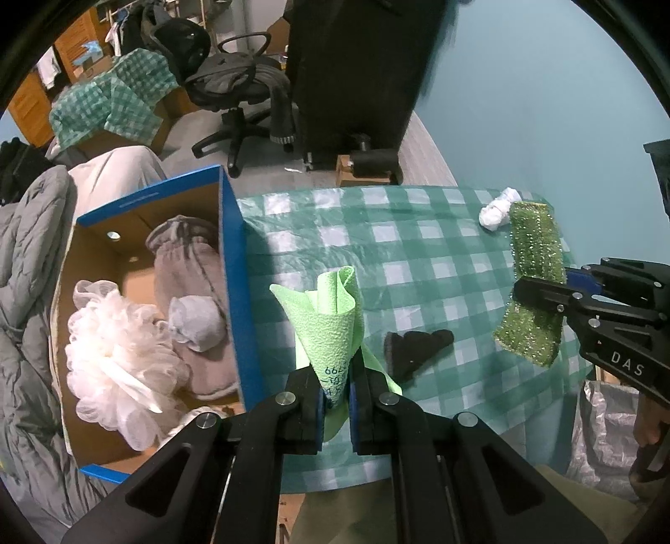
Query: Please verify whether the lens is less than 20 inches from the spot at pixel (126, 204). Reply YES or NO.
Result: YES
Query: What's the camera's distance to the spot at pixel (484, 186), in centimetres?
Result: 62.5 centimetres
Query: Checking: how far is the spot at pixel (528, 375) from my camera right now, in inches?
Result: 10.9 inches
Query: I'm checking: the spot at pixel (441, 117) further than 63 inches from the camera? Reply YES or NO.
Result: NO
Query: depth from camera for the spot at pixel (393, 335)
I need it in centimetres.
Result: 26.0 centimetres
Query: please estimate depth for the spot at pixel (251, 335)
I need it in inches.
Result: 10.1 inches
